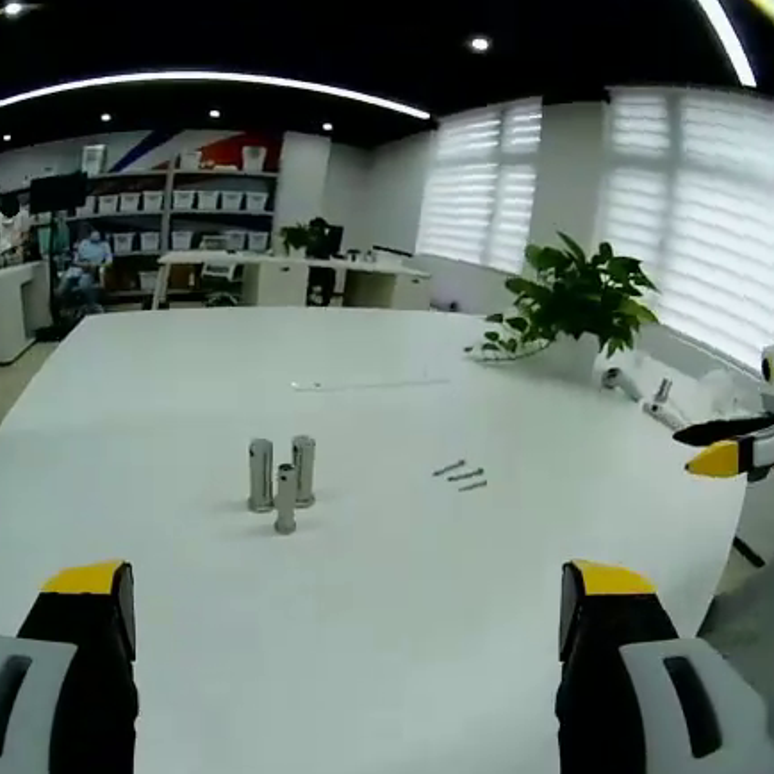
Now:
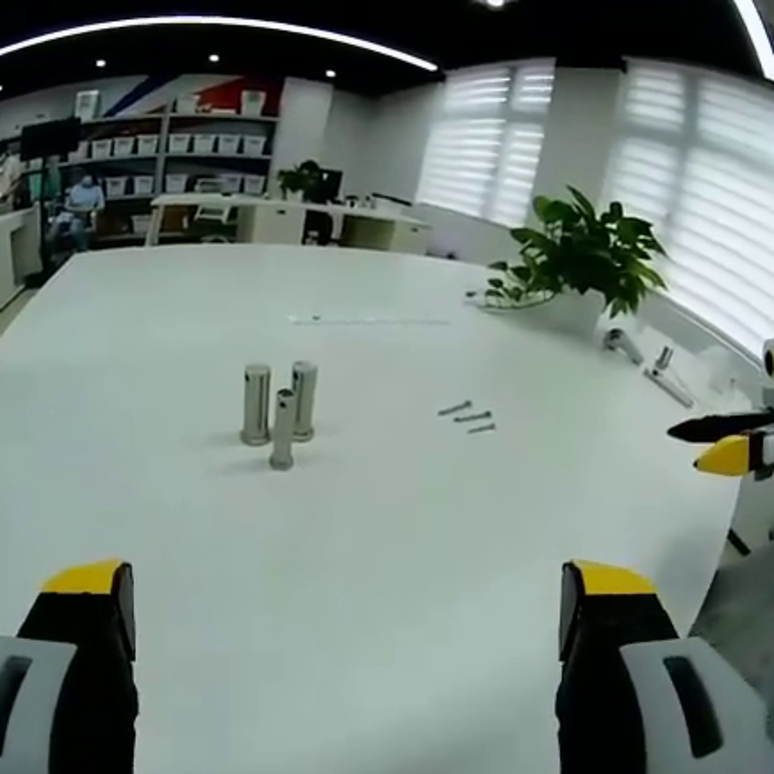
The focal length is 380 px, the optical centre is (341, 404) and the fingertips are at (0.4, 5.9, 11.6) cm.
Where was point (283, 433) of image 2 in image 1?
[286, 502]
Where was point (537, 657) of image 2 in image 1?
[535, 690]
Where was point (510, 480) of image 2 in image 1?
[504, 532]
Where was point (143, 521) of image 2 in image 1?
[153, 580]
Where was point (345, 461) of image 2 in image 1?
[346, 523]
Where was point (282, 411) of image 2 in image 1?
[284, 483]
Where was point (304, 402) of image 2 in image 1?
[304, 472]
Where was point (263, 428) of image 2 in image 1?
[267, 497]
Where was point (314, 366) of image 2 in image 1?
[312, 440]
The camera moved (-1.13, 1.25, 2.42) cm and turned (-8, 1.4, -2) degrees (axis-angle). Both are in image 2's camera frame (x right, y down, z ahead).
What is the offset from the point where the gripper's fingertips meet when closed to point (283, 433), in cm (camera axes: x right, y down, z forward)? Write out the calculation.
In image 1: (286, 502)
Lens distortion: too large to triangulate
Depth by eye ≈ 26.7 cm
Right of the camera = (x − centre x) × depth ÷ focal length = (283 − 341) × 26.7 ÷ 380 = -4.1 cm
Down from the camera = (y − centre y) × depth ÷ focal length = (433 − 404) × 26.7 ÷ 380 = 2.0 cm
Offset = (right, down, depth) − fingertips = (-4.1, 2.0, 26.7) − (0.4, 5.9, 11.6) = (-4.5, -3.9, 15.1) cm
Is that point where the fingertips would close? no
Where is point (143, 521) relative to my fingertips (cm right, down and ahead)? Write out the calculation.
In image 1: (153, 580)
Lens distortion: too large to triangulate
Depth by eye ≈ 21.4 cm
Right of the camera ≈ -12.9 cm
Down from the camera ≈ 7.6 cm
Offset = (right, down, depth) − fingertips = (-12.9, 7.6, 21.4) − (0.4, 5.9, 11.6) = (-13.3, 1.7, 9.8) cm
Is that point where the fingertips would close? no
